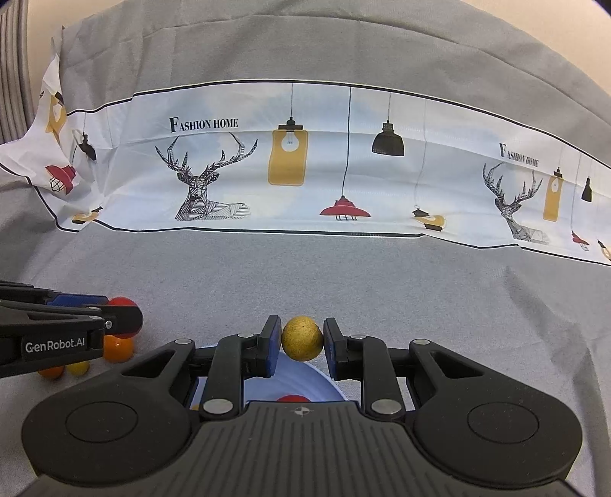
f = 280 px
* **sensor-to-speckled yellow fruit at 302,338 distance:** 13.7cm
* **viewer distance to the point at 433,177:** 47.4cm
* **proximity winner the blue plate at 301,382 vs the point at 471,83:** the blue plate at 301,382
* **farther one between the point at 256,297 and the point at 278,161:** the point at 278,161
